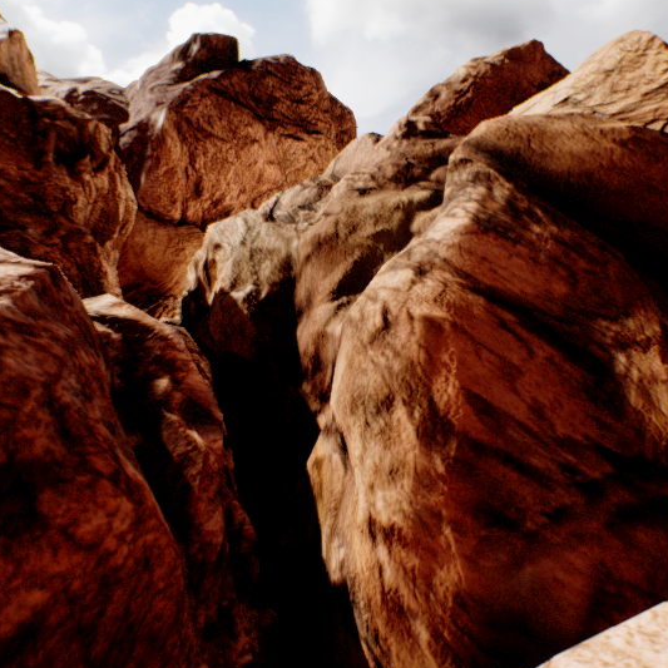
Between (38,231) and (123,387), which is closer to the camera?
(123,387)

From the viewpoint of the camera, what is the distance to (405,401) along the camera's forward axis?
481cm

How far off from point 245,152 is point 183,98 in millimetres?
4806

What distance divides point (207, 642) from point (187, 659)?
0.97 meters

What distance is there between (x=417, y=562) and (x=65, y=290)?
14.1 feet

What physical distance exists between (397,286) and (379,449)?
2124 mm

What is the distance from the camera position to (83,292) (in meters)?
9.47

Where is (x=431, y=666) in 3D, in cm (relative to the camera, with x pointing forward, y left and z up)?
(416, -102, -340)

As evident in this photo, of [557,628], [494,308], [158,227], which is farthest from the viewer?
[158,227]

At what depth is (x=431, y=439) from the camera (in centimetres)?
455

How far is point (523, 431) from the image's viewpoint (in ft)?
15.6

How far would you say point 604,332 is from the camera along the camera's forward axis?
596cm

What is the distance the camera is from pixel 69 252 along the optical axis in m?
9.08

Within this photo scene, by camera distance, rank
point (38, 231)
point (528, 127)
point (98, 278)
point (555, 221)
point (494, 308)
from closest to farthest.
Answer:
1. point (494, 308)
2. point (555, 221)
3. point (528, 127)
4. point (38, 231)
5. point (98, 278)

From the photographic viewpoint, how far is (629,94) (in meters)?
30.8

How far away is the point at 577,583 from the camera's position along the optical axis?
4.28 meters

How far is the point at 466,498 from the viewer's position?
4417 millimetres

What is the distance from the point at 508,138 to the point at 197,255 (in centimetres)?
1025

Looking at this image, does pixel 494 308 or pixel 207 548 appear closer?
pixel 207 548

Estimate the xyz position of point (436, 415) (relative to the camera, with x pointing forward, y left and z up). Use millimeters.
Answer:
(4573, -1195, -932)

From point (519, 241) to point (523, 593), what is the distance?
4.97 meters

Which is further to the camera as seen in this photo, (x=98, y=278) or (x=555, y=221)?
(x=98, y=278)

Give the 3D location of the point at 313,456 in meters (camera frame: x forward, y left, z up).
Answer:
(7.23, 0.33, -2.17)
